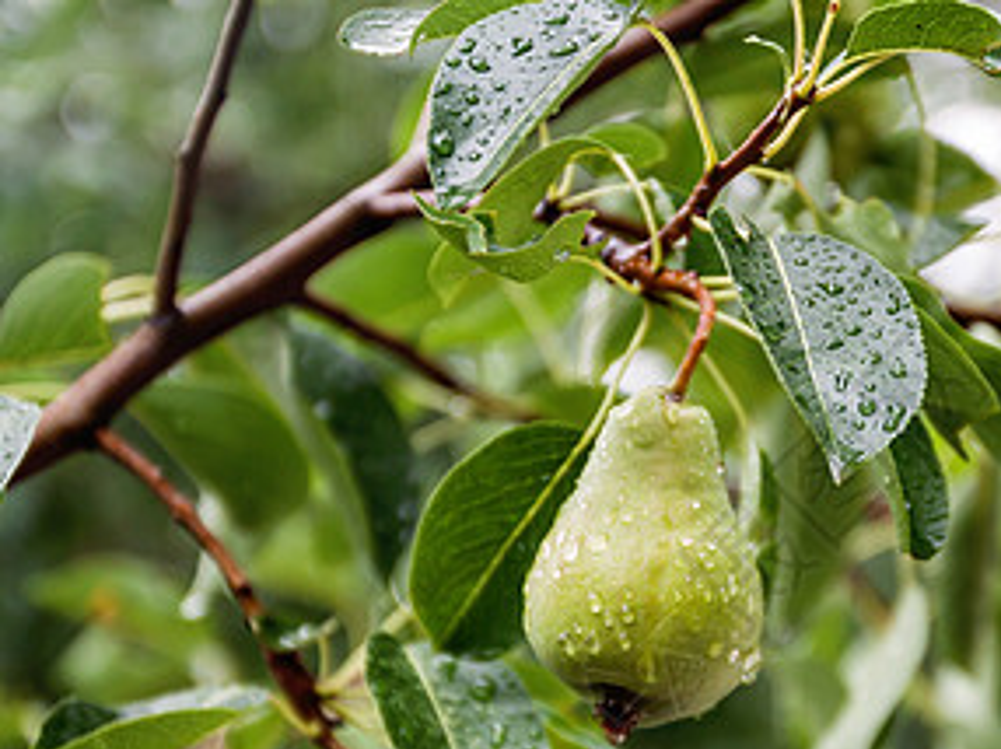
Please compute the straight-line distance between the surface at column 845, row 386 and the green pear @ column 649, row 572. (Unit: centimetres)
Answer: approximately 6.5cm
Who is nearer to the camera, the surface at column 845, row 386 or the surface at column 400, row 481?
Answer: the surface at column 845, row 386
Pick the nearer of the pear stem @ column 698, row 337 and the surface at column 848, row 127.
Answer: the pear stem @ column 698, row 337
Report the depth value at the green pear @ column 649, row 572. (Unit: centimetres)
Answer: approximately 58.4cm
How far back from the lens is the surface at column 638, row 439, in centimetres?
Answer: approximately 61.3cm
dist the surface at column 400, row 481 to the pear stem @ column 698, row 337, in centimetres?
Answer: approximately 23.8cm
